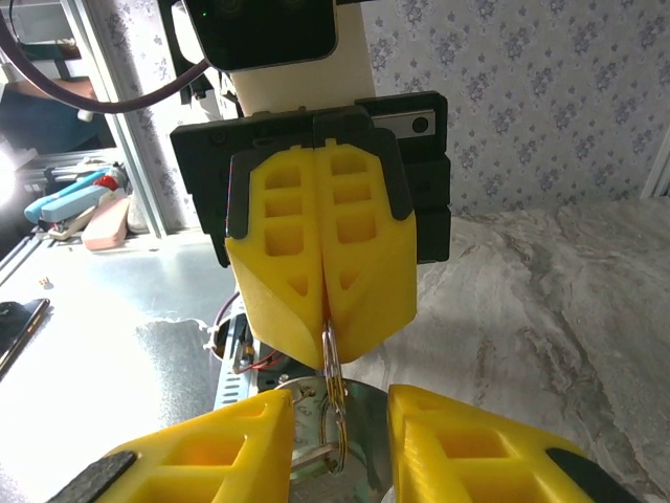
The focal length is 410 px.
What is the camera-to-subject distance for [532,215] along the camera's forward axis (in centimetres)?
77.4

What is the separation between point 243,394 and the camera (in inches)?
19.33

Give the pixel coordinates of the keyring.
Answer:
(331, 362)

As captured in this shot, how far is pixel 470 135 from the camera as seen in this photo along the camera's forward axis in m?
0.757

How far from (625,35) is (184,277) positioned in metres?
0.846

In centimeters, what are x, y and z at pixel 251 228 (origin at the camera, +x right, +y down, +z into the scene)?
(-2.2, -0.6, 10.8)

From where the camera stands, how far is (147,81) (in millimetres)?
666

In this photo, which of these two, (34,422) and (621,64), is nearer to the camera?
(34,422)

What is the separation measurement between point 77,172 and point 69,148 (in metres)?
0.223

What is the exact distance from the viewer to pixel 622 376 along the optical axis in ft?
1.551

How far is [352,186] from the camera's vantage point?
0.115 meters

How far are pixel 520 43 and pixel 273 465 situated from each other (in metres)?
0.782

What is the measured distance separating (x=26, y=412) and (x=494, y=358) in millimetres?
574

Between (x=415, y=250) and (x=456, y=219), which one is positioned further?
(x=456, y=219)

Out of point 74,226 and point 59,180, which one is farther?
point 59,180

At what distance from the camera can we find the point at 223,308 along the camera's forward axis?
0.597 metres

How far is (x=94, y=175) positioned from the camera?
97.5cm

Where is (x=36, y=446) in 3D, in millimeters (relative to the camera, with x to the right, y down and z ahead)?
(-334, 217, 451)
